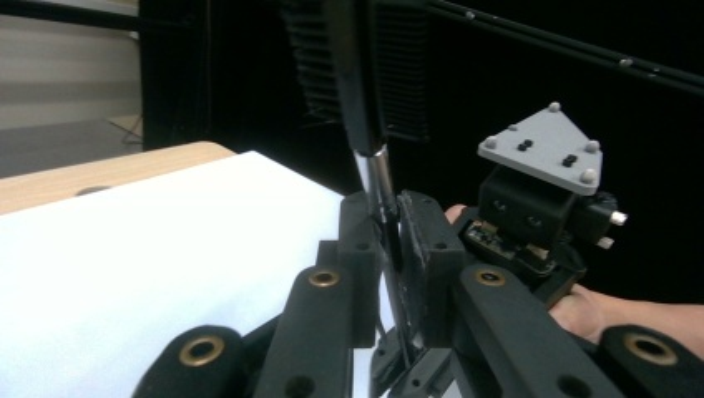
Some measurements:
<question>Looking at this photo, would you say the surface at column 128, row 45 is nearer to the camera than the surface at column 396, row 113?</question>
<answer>No.</answer>
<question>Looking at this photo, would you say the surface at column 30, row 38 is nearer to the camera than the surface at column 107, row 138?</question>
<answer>Yes.</answer>
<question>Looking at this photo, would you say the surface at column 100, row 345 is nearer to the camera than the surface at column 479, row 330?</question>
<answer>No.</answer>
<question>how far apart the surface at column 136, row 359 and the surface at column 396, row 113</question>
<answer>It's about 272 millimeters.</answer>
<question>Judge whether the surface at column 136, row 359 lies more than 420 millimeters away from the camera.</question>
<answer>No.</answer>
